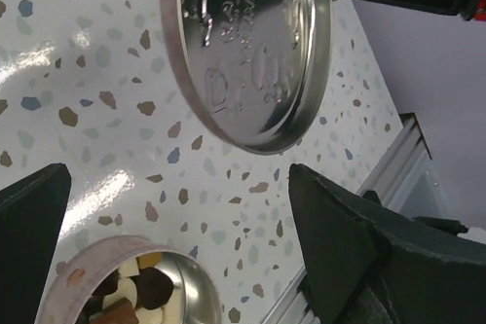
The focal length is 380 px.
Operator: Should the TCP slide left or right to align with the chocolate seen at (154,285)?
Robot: Left.
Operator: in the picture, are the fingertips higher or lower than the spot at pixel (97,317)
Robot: Higher.
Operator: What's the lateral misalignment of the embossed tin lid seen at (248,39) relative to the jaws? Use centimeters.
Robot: Right 3.3 centimeters.
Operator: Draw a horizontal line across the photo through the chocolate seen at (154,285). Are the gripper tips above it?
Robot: Yes.
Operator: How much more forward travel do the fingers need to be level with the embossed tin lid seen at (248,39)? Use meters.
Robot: 0.068 meters.
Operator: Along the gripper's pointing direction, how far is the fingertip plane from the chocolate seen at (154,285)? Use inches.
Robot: 0.9 inches.
